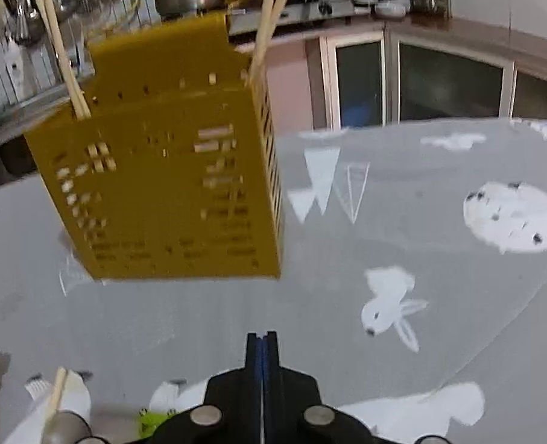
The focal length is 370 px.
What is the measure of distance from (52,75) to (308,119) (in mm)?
1033

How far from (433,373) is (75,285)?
0.262 meters

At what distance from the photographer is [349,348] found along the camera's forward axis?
19.7cm

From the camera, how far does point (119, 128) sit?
193 mm

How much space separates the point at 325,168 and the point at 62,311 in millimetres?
261

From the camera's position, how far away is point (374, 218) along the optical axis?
28.5 centimetres

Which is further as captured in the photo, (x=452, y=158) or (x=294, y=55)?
(x=294, y=55)

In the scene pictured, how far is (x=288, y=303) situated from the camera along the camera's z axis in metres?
0.230

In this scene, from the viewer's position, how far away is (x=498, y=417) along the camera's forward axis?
0.478ft

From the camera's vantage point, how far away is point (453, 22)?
1.270 meters

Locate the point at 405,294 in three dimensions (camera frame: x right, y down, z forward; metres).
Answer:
(0.084, 0.045, 0.222)

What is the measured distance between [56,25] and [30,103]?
102.0 cm

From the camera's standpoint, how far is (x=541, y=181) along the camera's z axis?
302 millimetres

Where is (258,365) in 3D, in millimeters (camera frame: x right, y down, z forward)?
(-4, 41, 101)

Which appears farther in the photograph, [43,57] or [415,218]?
[43,57]

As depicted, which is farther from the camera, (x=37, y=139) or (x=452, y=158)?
(x=452, y=158)

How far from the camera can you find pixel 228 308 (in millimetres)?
232

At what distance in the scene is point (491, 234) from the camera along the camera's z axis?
252 mm

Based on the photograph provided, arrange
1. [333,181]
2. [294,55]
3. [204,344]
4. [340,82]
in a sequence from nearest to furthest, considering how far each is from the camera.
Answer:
[204,344], [333,181], [294,55], [340,82]

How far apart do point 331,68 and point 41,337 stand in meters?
1.260

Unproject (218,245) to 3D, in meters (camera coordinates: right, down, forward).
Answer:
(-0.036, 0.015, 0.239)

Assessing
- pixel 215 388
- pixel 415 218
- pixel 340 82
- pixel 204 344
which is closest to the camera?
pixel 215 388

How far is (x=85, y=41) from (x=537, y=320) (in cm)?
153.5
